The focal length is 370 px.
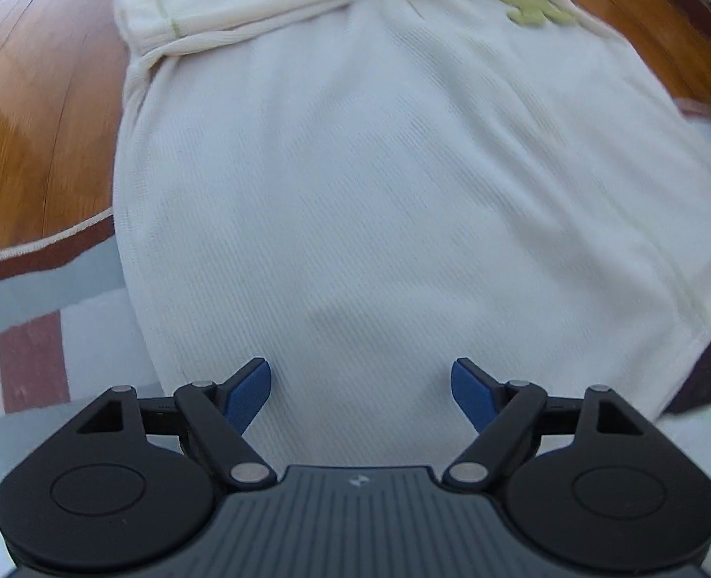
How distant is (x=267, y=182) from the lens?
17.9 cm

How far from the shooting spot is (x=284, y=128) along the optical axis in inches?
7.44

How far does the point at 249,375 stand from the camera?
12.4 cm

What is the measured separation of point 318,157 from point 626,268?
191mm

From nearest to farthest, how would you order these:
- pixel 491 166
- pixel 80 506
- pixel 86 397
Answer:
pixel 80 506
pixel 86 397
pixel 491 166

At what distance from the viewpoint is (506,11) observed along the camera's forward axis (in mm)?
257

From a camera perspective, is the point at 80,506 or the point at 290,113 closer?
the point at 80,506

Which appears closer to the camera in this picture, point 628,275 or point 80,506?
point 80,506

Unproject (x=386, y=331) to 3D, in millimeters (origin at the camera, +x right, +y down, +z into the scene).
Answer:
(14, 19, 163)

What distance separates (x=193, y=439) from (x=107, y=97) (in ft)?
0.910

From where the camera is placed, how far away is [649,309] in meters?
0.175

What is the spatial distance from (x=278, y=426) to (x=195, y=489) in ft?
0.327

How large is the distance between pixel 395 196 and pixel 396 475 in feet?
0.475

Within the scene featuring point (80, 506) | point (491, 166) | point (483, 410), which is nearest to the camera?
point (80, 506)

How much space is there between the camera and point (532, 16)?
258 millimetres

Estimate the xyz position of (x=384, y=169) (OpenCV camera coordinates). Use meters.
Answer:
(0.015, -0.061, 0.184)

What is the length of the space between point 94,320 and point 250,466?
152 mm

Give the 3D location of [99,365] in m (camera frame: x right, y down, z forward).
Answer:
(-0.131, 0.039, 0.154)

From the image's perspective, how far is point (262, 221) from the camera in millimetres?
174

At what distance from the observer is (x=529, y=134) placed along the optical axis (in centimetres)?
19.5

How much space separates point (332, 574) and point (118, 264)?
0.607 feet

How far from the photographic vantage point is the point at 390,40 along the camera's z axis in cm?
22.0

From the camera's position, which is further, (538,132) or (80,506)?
(538,132)
